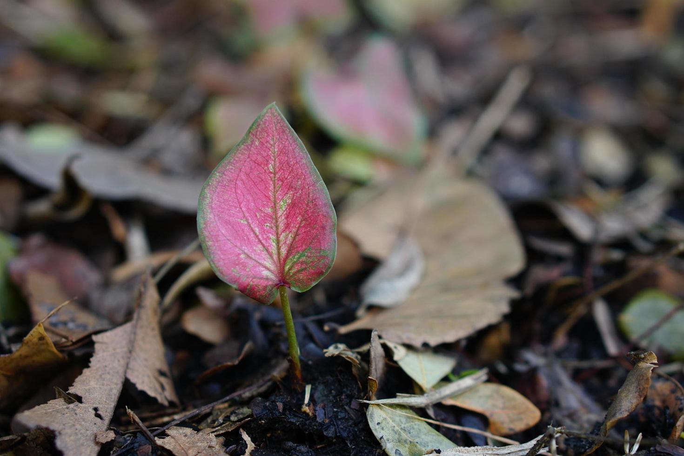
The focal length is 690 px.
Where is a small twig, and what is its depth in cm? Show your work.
Position in the image: (456, 427)
Opposite edges: (377, 404), (519, 444)
Size in pixels = sqrt((519 - 377)**2 + (444 - 404)**2) = 148 px
True size ~ 4.4 cm
Depth = focal length * true size / size in pixels = 690 * 4.4 / 148 = 20.5 cm
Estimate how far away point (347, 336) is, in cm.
22.2
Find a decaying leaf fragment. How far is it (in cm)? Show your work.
Position in the image: (449, 255)
Opposite edges: (430, 173), (455, 339)
Size in pixels = sqrt((455 - 430)**2 + (339 - 173)**2) = 168 px
True size ~ 6.5 cm
Depth = focal length * true size / size in pixels = 690 * 6.5 / 168 = 26.7 cm
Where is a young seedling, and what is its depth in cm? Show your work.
Position in the image: (269, 218)
Opposite edges: (258, 116), (295, 383)
Size in pixels = sqrt((295 - 258)**2 + (383 - 116)**2) = 270 px
True size ~ 7.2 cm
Depth = focal length * true size / size in pixels = 690 * 7.2 / 270 = 18.4 cm
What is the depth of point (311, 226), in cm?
18.3
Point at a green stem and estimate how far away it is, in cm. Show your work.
Position in the image: (291, 336)
Opposite edges: (282, 285), (299, 386)
Size in pixels = sqrt((299 - 282)**2 + (386 - 285)**2) = 102 px
True size ~ 2.9 cm
Depth = focal length * true size / size in pixels = 690 * 2.9 / 102 = 19.6 cm
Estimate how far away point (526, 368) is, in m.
0.231
